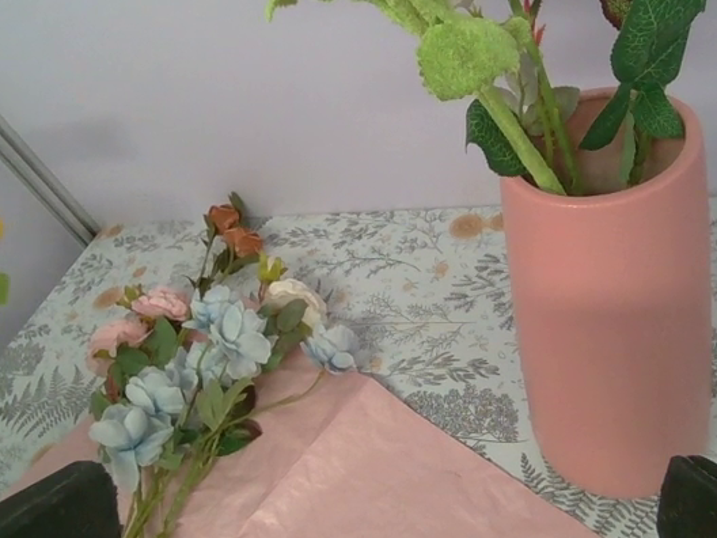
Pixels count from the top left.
### What's the depth of the point at 274,480 in this frame? (in mm)
Roughly 510 millimeters.

### How far from the point at 477,59 is the point at 274,480? (in mm)
Roughly 442 millimeters.

### what is distance between the point at 304,7 and the point at 63,163
(in mm)
Roughly 489 millimeters.

### Tell me how far into the scene the point at 508,135 sits, measured from the camera. (in mm)
Roughly 238 millimeters.

### In this picture, how far from the camera is the point at 63,163? (in mm)
Roughly 864 millimeters.

### Is the point at 408,374 at less than 400 millimeters from the camera?
No.

### I need to know: is the point at 477,59 nearer the camera than the point at 304,7 is?
Yes.

### camera to the point at 406,276 distance pls
(in mm)
Roughly 637 millimeters.

